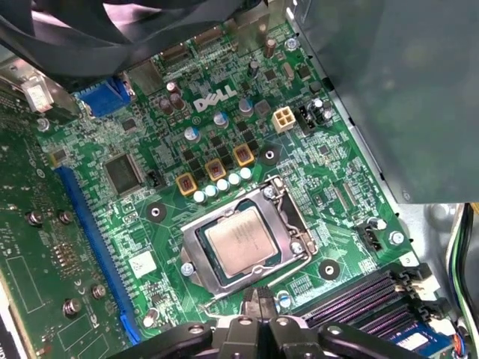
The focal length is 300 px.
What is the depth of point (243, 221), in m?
0.169
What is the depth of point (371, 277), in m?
0.167
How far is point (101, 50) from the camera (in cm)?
12.1
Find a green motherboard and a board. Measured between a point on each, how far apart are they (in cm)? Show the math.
Green motherboard: pixel (130, 157), depth ~ 17.8 cm
Board: pixel (322, 166), depth ~ 17.8 cm
Difference in the image plane ~ 11.5 cm
Depth difference = 17.8 - 17.8 = 0.0 cm
Distance = sqrt(difference in the image plane**2 + depth difference**2) = sqrt(11.5**2 + 0.0**2) = 11.5 cm
